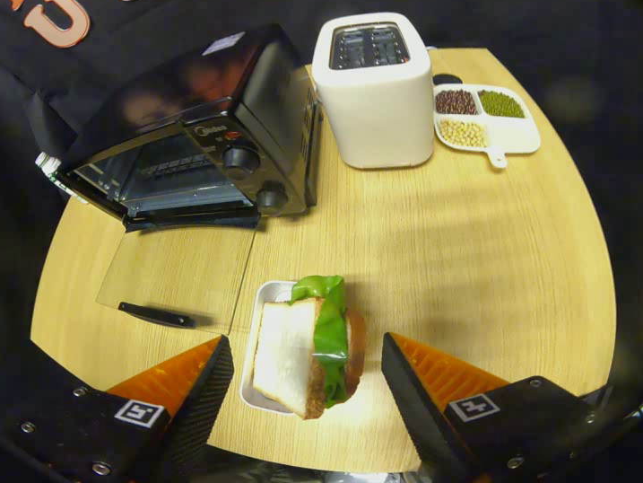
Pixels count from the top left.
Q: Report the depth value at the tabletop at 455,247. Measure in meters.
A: 0.303
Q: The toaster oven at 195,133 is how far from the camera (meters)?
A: 0.220
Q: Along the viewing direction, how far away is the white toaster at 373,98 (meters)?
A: 0.250
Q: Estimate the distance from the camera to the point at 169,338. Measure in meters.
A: 0.343
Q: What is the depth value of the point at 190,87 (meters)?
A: 0.238
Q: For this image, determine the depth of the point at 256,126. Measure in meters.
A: 0.235
